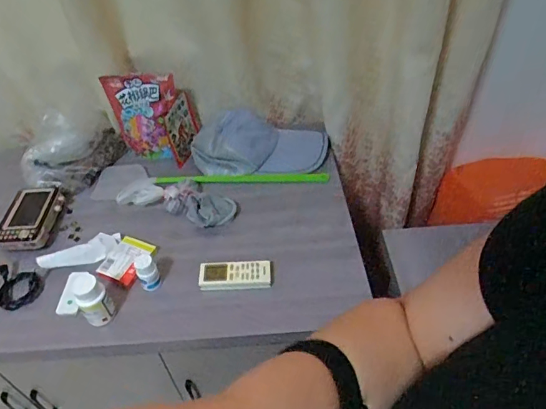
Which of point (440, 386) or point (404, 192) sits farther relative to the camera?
point (404, 192)

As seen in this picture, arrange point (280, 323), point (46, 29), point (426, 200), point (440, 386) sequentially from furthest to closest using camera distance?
point (426, 200)
point (46, 29)
point (280, 323)
point (440, 386)

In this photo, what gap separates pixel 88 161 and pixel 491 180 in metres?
1.013

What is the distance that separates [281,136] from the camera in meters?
1.004

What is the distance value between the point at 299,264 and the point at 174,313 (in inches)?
9.23

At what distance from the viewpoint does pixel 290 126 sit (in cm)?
108.8

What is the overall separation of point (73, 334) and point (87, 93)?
0.499m

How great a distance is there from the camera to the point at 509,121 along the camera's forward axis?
1.090 m

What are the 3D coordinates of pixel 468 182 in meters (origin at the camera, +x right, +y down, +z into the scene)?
(0.504, -0.057, 1.157)

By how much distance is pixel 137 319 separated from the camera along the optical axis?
703 millimetres

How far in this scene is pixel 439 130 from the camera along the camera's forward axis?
0.964 m

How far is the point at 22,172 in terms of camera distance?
875 mm

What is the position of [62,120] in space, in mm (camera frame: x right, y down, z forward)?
(-423, -170, 841)

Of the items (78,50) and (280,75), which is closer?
(78,50)

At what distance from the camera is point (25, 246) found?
769 mm

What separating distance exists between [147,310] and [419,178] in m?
0.690

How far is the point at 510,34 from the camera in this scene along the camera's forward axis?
87.2cm

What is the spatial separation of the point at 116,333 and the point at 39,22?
1.903ft

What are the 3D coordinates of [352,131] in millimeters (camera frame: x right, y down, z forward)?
(174, -161, 965)

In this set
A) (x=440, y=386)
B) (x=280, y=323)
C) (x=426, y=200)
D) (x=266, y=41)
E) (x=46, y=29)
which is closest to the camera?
(x=440, y=386)

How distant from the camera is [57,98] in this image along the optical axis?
912 millimetres

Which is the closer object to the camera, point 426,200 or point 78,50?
point 78,50

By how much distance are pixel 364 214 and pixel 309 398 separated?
84.1cm
